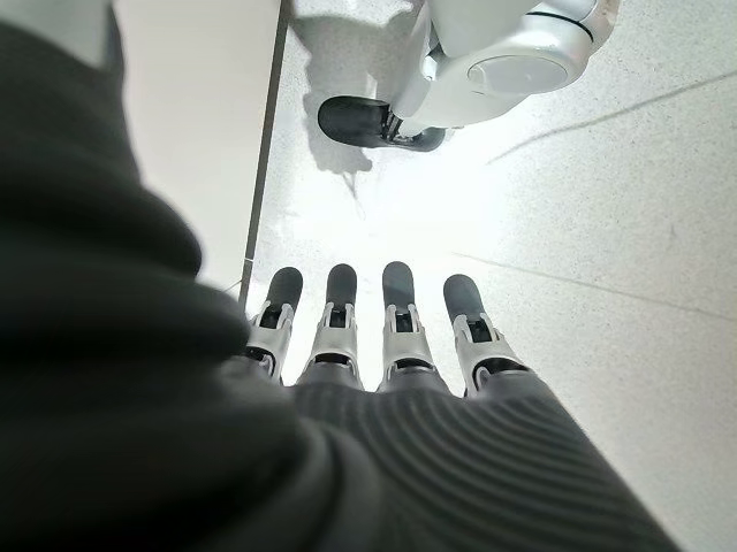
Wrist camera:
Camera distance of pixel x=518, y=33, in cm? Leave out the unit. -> 19.7
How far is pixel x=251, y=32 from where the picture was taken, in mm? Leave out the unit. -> 370
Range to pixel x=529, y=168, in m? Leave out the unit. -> 0.496
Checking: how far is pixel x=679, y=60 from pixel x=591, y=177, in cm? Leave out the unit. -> 18.7
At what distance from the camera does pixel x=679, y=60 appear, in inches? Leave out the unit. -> 17.6
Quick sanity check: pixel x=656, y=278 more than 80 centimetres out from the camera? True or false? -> false
